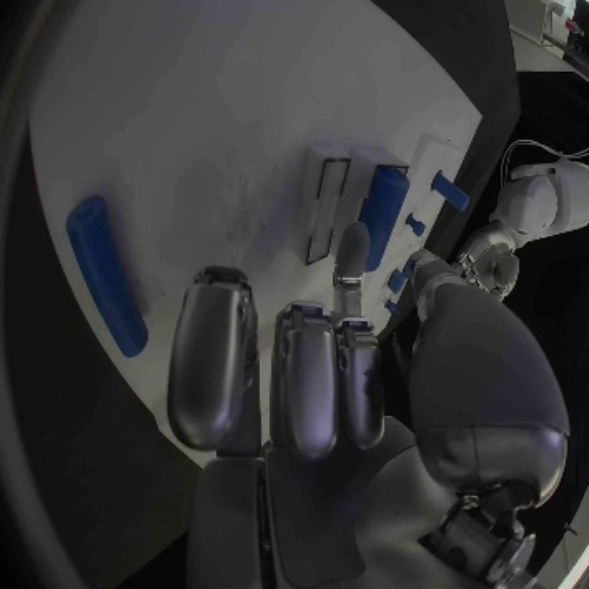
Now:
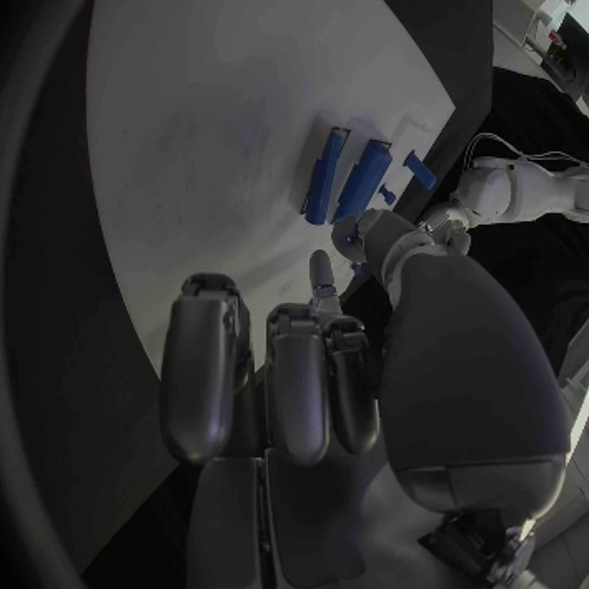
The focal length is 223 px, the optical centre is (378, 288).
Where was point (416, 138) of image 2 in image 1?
[442, 157]
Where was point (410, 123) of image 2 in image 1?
[431, 141]
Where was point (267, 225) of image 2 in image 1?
[271, 280]
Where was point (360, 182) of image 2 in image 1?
[376, 216]
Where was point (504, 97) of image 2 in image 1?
[532, 100]
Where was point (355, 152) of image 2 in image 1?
[363, 183]
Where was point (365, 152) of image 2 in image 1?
[374, 181]
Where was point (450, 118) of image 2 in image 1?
[478, 129]
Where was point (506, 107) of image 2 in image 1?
[536, 110]
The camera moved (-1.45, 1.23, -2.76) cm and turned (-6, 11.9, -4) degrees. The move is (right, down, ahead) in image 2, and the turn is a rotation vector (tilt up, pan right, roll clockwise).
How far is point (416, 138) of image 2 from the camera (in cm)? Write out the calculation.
Same point in image 1: (442, 157)
Lens distortion: too large to triangulate
Estimated depth ≈ 25.7 cm
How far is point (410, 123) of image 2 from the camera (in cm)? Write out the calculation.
Same point in image 1: (431, 141)
Lens distortion: too large to triangulate
Estimated depth ≈ 21.3 cm
